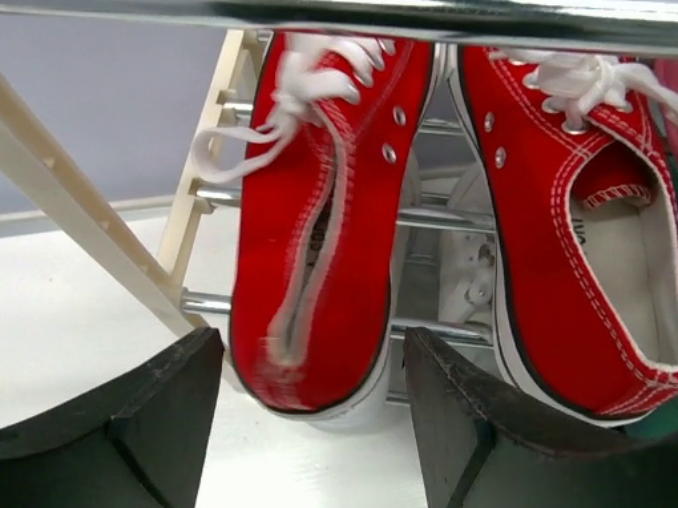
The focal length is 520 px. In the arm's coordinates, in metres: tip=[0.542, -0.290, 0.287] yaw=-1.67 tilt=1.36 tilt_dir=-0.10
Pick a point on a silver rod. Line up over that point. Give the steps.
Silver rod: pixel (649, 21)
Where the gripper would land: (315, 359)
Gap right in the image: about 0.056 m
Gap up in the image: about 0.017 m
Image right, in the arm's axes = (cos(yaw), sin(yaw)) = (cos(-1.67), sin(-1.67)) = (-0.099, -0.995)
Image up, in the arm's axes = (-sin(yaw), cos(yaw)) = (0.995, -0.099)
Move = gap right * image right + gap up * image up = 0.056 * (-0.099, -0.995) + 0.017 * (0.995, -0.099) = (0.011, -0.057) m
Goal = tip + move = (0.542, -0.290) + (0.011, -0.057) = (0.553, -0.347) m
Length of the move = sqrt(0.011^2 + (-0.057)^2) = 0.058 m
Lined up before moving (within 0.02 m)? 0.058 >= 0.02, so no
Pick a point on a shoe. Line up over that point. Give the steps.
Shoe: pixel (596, 338)
Where the gripper would land: (315, 359)
Gap right in the image: about 0.084 m
Gap up in the image: about 0.001 m
Image right, in the arm's axes = (cos(yaw), sin(yaw)) = (cos(-1.67), sin(-1.67)) = (-0.099, -0.995)
Image up, in the arm's axes = (-sin(yaw), cos(yaw)) = (0.995, -0.099)
Move = gap right * image right + gap up * image up = 0.084 * (-0.099, -0.995) + 0.001 * (0.995, -0.099) = (-0.007, -0.084) m
Goal = tip + move = (0.542, -0.290) + (-0.007, -0.084) = (0.535, -0.374) m
Length of the move = sqrt((-0.007)^2 + (-0.084)^2) = 0.084 m
Lined up before moving (within 0.02 m)? 0.084 >= 0.02, so no
